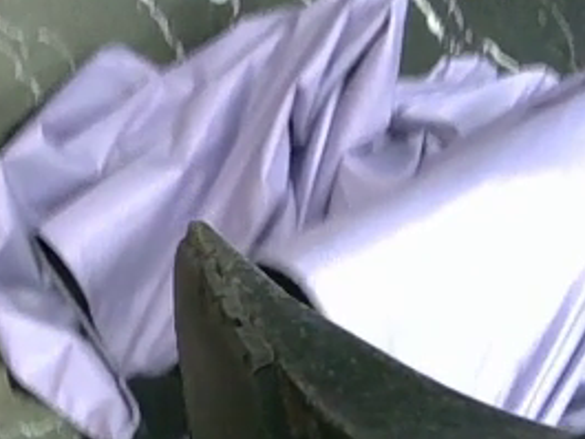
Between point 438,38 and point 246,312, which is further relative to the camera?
point 438,38

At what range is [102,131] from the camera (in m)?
0.28

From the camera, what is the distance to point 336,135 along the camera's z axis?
0.28m

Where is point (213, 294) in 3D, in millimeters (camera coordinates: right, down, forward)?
(-9, 9, 113)

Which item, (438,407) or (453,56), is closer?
(438,407)

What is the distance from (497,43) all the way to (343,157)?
13.6 centimetres

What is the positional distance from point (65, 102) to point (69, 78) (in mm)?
29

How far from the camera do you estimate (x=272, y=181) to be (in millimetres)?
271

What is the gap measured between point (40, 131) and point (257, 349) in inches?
7.38

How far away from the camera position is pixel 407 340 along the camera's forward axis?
0.589 feet

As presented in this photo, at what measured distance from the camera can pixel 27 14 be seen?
300 millimetres

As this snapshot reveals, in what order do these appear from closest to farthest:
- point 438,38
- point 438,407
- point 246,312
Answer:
point 438,407
point 246,312
point 438,38

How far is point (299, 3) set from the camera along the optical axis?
0.35m

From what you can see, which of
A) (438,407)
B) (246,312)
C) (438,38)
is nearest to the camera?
(438,407)

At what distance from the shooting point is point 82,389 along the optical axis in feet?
0.80

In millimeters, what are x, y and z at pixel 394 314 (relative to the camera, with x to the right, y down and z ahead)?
(17, 16, 178)

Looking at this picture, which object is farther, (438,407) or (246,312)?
(246,312)

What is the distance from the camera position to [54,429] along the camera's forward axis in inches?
12.26

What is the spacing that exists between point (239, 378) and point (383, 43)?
20.8 centimetres

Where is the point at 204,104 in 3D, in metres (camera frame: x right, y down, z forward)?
(-0.026, -0.033, 0.277)

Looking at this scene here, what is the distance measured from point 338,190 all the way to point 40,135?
0.282 feet

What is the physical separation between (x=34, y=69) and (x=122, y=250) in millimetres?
79

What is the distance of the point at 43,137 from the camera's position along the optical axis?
265mm
